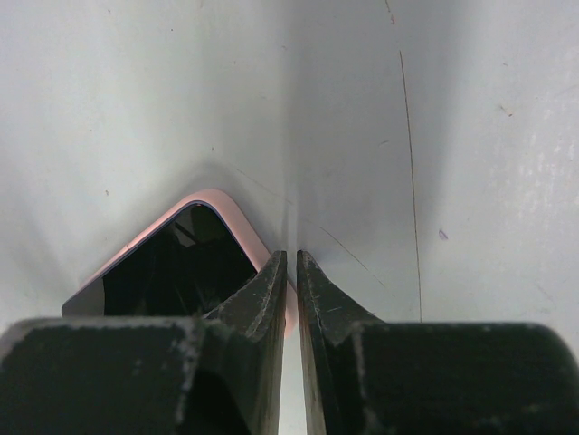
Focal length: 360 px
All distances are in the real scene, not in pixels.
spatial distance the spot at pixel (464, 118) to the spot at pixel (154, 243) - 14 centimetres.
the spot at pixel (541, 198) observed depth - 11 centimetres.
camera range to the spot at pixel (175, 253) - 16 centimetres.
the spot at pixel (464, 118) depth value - 11 centimetres.
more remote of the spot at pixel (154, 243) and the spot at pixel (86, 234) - The spot at pixel (86, 234).
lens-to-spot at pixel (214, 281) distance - 16 centimetres.
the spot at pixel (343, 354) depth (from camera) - 4 centimetres.
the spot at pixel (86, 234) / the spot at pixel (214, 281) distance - 10 centimetres.
